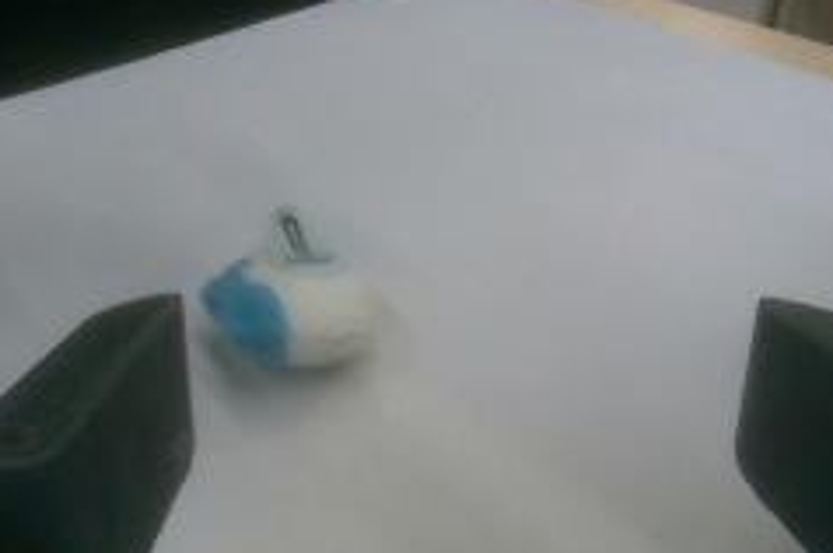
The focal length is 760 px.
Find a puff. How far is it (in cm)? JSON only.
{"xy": [288, 306], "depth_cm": 24.7}
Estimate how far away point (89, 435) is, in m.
0.06
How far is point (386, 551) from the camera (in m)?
0.21
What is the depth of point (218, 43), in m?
0.51
